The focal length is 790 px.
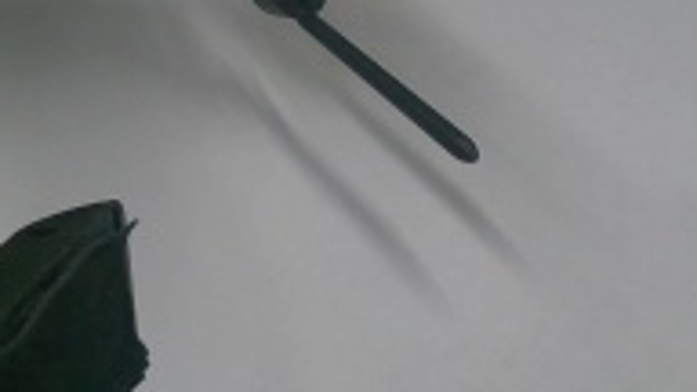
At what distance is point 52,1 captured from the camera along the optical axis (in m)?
0.405

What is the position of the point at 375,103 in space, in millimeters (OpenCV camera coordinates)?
(11, -38, 323)

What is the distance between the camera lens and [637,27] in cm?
37.4

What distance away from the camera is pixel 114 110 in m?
0.323

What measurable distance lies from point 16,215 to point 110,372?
20.2 centimetres

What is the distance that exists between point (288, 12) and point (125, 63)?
0.320ft

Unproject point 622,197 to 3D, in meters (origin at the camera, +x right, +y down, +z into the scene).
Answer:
(0.096, 0.001, 0.272)

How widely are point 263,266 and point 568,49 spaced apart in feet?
0.624

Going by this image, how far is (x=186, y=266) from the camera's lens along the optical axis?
0.250 m

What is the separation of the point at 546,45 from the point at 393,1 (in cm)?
8.4

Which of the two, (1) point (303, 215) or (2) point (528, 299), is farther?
(1) point (303, 215)

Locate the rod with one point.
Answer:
(393, 88)

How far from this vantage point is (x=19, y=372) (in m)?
0.070

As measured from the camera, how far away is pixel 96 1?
404 mm

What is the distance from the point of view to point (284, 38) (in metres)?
0.370

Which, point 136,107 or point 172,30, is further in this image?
point 172,30

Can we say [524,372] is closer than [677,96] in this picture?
Yes

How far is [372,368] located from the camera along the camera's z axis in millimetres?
216
